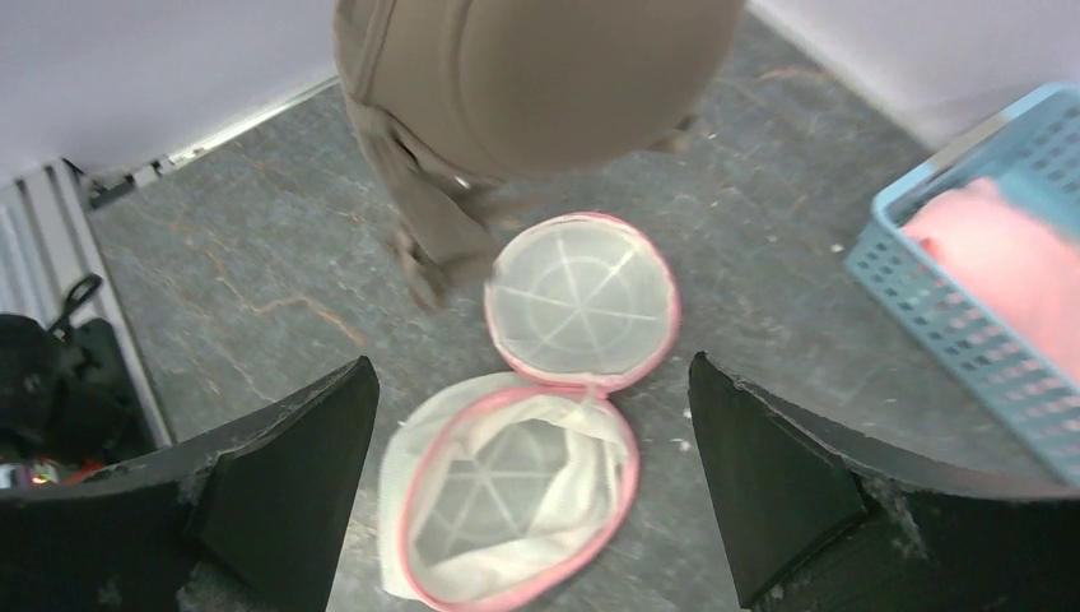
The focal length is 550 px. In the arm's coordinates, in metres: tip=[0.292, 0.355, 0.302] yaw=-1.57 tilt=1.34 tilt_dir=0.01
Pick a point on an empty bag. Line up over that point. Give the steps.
Empty bag: pixel (516, 491)
Going straight down, the gripper lands at: (556, 497)
Offset right in the picture ≈ -0.030 m
Offset up in the picture ≈ 0.006 m
Picture right, in the arm's axes = (cos(yaw), sin(yaw)) = (cos(-1.57), sin(-1.57)) = (0.001, -1.000)
Picture up, in the arm's axes = (-sin(yaw), cos(yaw)) = (1.000, 0.001)
Move = offset right × picture right + offset up × picture up = -0.030 × (0.001, -1.000) + 0.006 × (1.000, 0.001) = (0.006, 0.030) m
Goal = tip + move = (0.292, 0.355) + (0.006, 0.030) = (0.298, 0.385) m
Length of the move = √(0.006² + 0.030²) = 0.031 m
Already lined up (within 0.02 m)? 0.031 ≥ 0.02, so no
